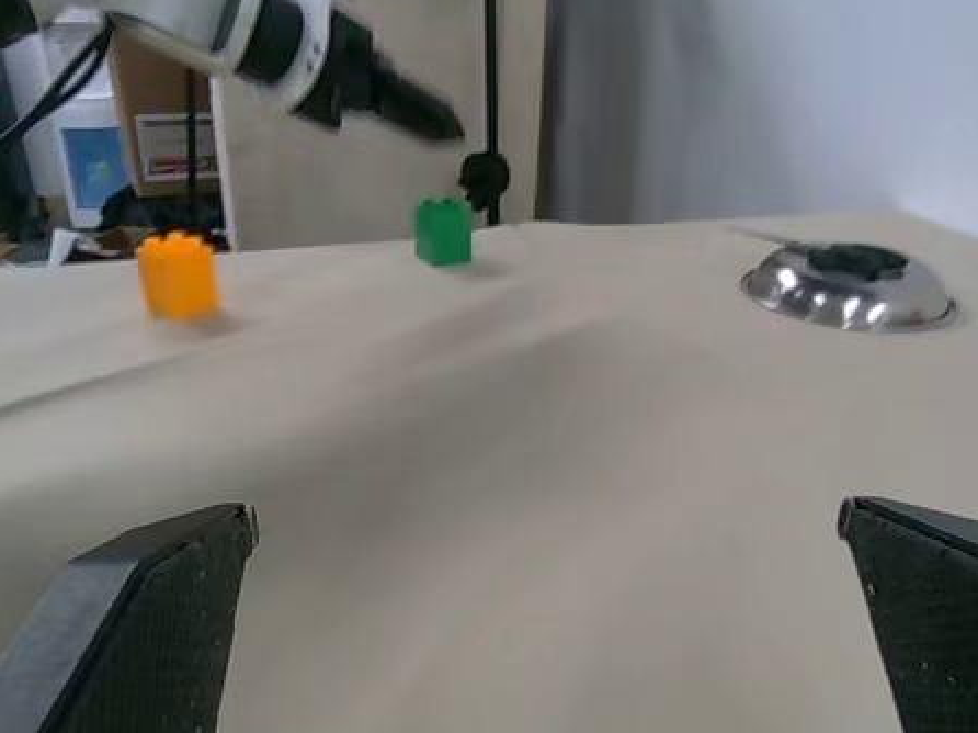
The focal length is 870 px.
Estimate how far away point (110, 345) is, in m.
0.478
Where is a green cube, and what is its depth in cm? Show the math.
Pixel: (444, 218)
Edges: (445, 198), (445, 264)
Size in pixels = 264 - 198 = 66 px
Actual size ≈ 4.6 cm
Depth = focal length * actual size / size in pixels = 870 * 4.6 / 66 = 60.6 cm
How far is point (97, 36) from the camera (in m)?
0.416
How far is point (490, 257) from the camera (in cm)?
65.2
